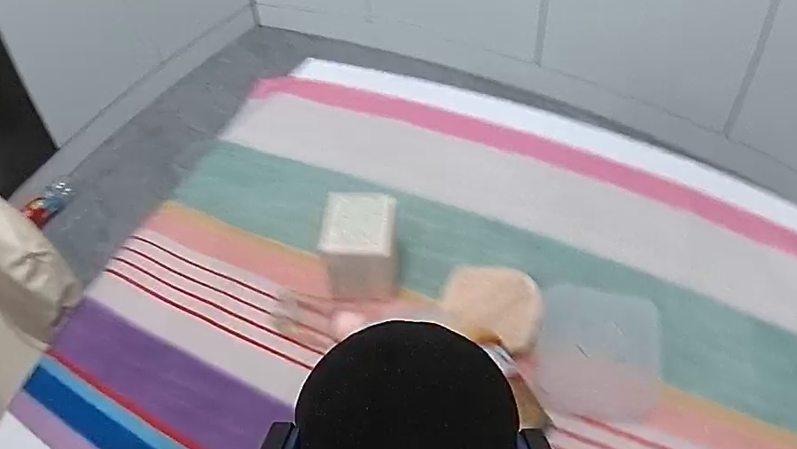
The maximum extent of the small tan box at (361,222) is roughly 7.0 centimetres.
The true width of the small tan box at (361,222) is 4.8 centimetres.
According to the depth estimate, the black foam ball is 11.5 centimetres from the camera.
